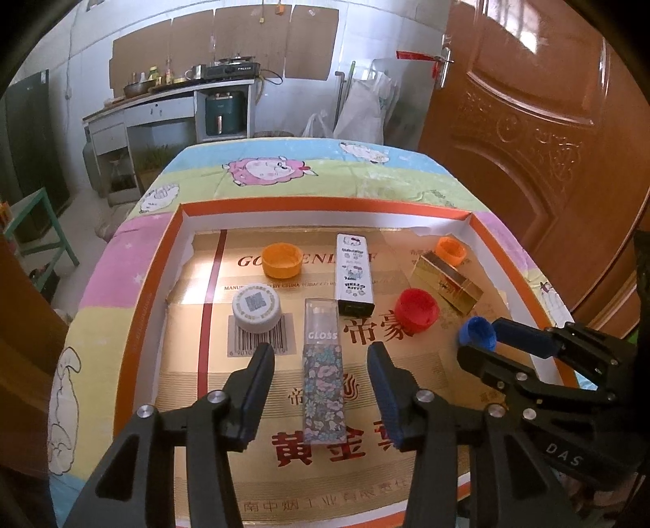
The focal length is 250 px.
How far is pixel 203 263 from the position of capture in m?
0.182

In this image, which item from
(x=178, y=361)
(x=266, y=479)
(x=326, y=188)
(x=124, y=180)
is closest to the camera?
(x=266, y=479)

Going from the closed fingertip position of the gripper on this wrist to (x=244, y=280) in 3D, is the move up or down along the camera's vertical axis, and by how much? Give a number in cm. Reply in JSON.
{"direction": "up", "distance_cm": 3.7}

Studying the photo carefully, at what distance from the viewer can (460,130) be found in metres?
0.625

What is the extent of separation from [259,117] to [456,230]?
1.799 metres

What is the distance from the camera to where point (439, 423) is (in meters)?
0.062

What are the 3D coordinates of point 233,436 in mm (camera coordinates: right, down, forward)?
(-28, 47, 63)

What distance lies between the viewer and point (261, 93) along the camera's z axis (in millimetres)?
1348

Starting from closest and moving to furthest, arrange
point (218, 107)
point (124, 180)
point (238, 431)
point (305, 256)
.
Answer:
point (238, 431)
point (305, 256)
point (218, 107)
point (124, 180)

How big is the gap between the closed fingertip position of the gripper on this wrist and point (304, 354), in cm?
1.1

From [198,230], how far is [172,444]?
0.615 ft

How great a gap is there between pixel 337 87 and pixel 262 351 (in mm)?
2019

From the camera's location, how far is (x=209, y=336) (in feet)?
0.459

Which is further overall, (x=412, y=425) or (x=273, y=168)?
(x=273, y=168)

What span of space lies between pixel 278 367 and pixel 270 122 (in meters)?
1.913

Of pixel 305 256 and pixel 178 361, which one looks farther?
pixel 305 256

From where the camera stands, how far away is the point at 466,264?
0.723 ft

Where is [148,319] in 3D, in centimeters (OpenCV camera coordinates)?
(-10.6, 2.2, 12.4)

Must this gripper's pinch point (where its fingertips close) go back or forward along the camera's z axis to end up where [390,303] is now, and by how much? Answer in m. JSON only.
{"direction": "forward", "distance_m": 0.044}

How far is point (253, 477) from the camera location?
0.308ft

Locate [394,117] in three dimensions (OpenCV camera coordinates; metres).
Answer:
(0.445, -1.037, 1.252)

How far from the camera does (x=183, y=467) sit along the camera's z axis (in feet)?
0.290

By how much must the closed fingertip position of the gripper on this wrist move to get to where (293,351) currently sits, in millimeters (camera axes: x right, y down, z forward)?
(-17, 5, 12)

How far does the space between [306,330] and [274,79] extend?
1.919 meters

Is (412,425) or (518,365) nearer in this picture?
(412,425)

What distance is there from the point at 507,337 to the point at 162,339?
241 millimetres

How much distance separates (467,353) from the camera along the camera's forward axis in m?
0.132
